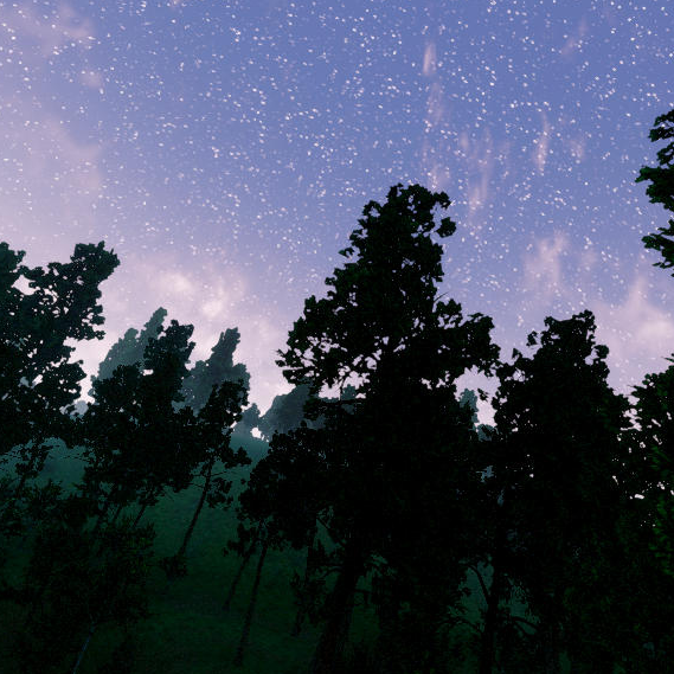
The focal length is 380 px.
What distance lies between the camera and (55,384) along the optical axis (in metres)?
67.7

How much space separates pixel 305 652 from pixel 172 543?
3616cm

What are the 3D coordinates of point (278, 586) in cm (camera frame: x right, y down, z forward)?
(-931, 4069, 6157)

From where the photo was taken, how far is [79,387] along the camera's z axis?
7007 centimetres

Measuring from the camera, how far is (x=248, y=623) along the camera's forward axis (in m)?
38.6

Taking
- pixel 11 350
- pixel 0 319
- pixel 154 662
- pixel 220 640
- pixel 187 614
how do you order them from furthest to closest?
pixel 0 319 > pixel 11 350 > pixel 187 614 > pixel 220 640 > pixel 154 662

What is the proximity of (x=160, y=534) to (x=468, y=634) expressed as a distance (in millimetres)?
56869

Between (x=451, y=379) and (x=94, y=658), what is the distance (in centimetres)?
4220

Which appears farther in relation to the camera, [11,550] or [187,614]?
[11,550]

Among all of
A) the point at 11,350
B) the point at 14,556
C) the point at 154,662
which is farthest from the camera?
the point at 11,350

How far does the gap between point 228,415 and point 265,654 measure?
32620mm

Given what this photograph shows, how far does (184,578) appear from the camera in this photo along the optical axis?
5702 centimetres

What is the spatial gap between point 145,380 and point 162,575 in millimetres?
29949

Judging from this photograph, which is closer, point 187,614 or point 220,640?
point 220,640

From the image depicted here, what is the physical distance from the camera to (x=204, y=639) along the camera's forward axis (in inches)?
1601

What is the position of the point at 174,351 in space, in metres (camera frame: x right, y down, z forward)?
(-33.71, 3.07, 79.88)

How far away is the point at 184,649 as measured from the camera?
3794cm

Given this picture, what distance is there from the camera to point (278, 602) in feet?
188

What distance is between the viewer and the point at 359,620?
58.3m

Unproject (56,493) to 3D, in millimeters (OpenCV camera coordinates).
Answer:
(-44147, 24740, 60634)

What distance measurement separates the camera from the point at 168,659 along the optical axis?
36.4m

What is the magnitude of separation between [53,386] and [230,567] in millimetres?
44063

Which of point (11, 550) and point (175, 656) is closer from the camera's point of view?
point (175, 656)
